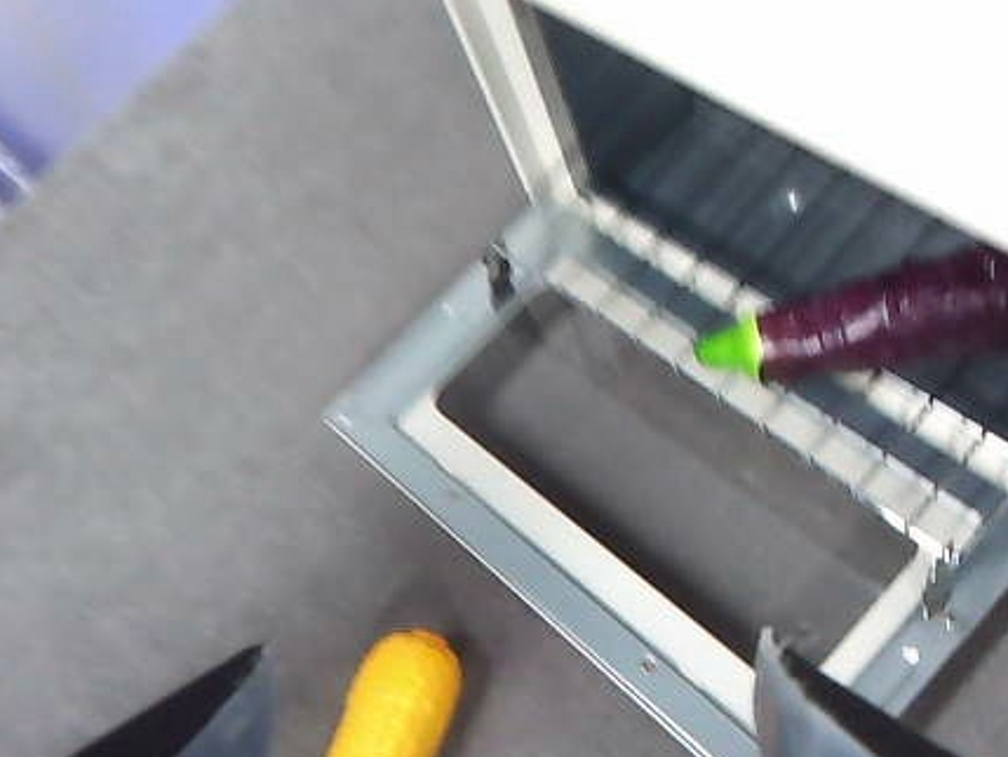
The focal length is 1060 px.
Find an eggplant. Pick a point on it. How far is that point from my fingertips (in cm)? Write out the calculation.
Where the fingertips would meet: pixel (523, 671), depth ≈ 13.4 cm
Eggplant: pixel (905, 313), depth ≈ 38.7 cm
Forward = object depth − fingertip depth = 38.7 − 13.4 = 25.3 cm
Right of the fingertips ≈ 13.9 cm
Down from the fingertips ≈ -8.2 cm
Straight-line distance = √(forward² + right² + down²) = √(25.3² + 13.9² + (-8.2)²) = 30.0 cm
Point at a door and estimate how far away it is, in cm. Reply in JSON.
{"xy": [623, 518], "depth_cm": 50.7}
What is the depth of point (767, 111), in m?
0.335
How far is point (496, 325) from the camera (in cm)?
56.9
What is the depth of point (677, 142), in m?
0.548
